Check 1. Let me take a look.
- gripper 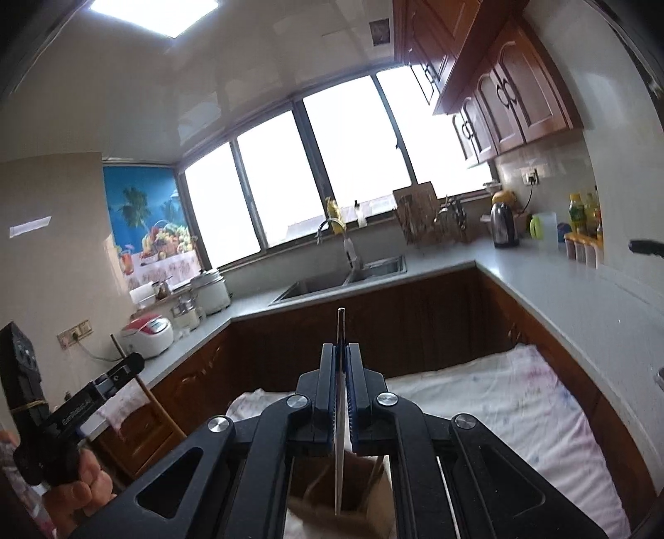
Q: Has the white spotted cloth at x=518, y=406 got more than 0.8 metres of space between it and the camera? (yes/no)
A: no
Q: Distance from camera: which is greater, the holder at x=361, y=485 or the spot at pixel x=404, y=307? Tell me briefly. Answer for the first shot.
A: That would be the spot at pixel x=404, y=307.
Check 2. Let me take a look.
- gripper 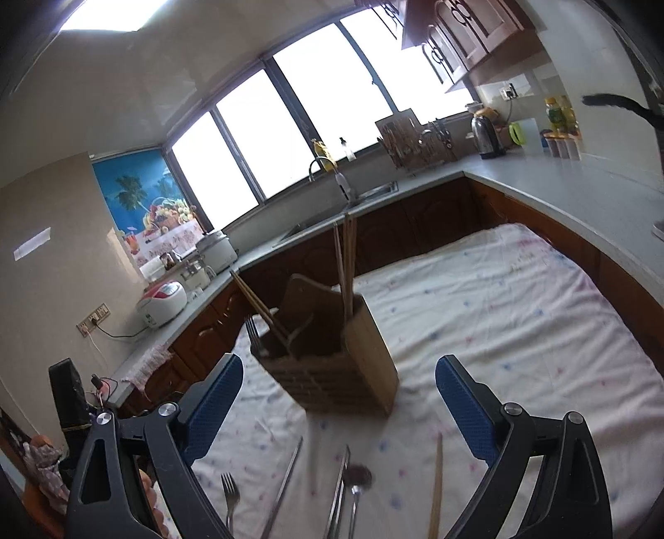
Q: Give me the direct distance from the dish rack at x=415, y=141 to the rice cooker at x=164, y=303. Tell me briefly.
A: About 1.75 metres, straight-line.
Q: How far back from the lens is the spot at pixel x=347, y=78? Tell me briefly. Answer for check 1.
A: About 1.54 metres from the camera.
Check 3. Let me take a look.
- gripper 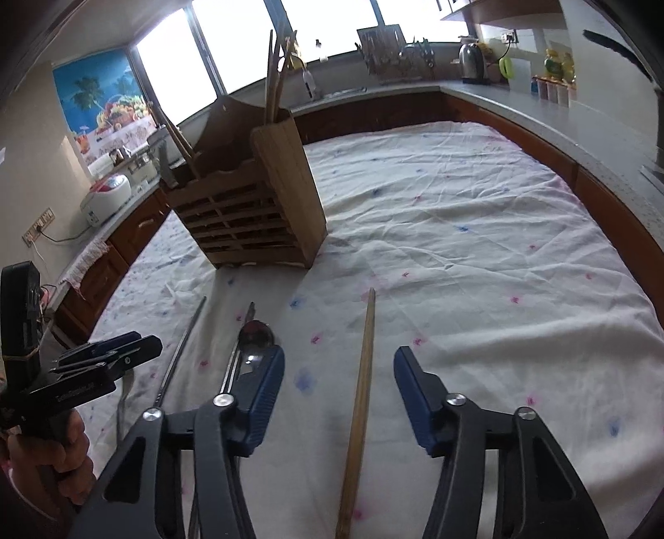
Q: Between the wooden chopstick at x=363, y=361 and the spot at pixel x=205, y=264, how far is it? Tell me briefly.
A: My estimate is 0.26 metres.
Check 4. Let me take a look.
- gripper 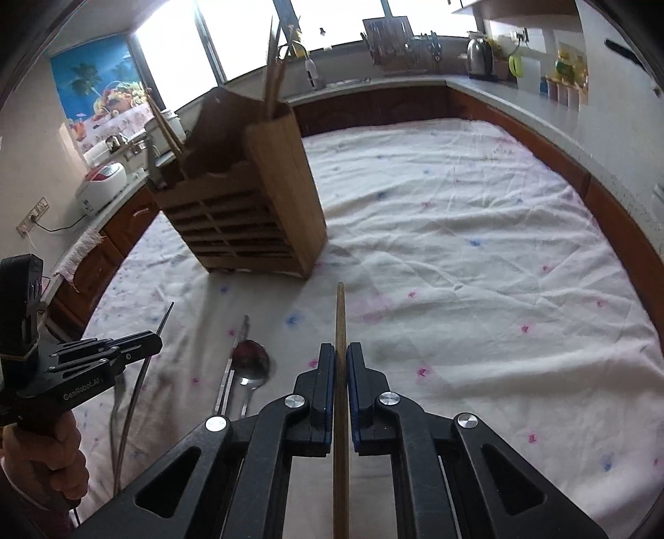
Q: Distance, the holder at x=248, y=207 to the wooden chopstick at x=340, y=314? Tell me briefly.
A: Best guess: 0.11 metres.
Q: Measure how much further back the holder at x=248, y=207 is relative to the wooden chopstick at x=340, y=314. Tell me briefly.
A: The gap is 0.04 metres.
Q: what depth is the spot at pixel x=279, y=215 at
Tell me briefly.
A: Close to 0.18 metres.
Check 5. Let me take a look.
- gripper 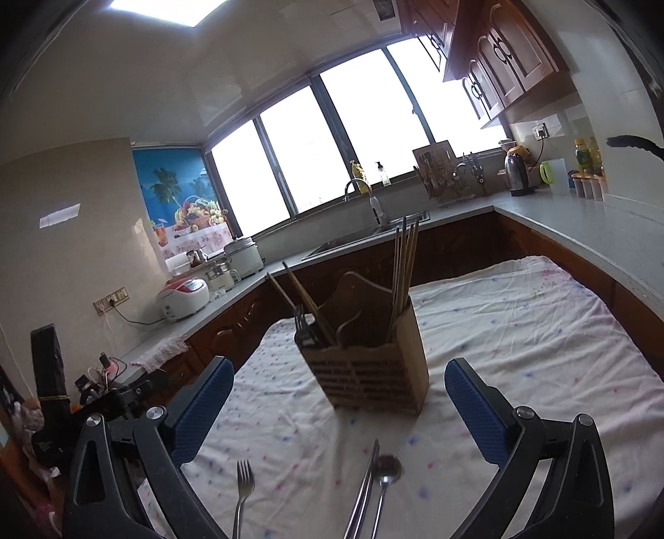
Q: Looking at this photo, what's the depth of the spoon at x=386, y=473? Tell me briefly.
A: Roughly 0.22 metres from the viewpoint.
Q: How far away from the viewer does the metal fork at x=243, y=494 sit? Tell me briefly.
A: The camera is 0.24 metres from the metal fork at x=243, y=494.
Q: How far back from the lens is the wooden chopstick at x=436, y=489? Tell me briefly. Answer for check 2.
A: Close to 0.17 metres.
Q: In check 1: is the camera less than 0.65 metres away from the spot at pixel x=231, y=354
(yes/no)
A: no
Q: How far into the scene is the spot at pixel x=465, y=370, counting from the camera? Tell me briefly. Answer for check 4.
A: 0.14 metres.
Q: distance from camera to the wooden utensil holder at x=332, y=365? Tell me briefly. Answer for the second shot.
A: 0.26 metres, roughly.
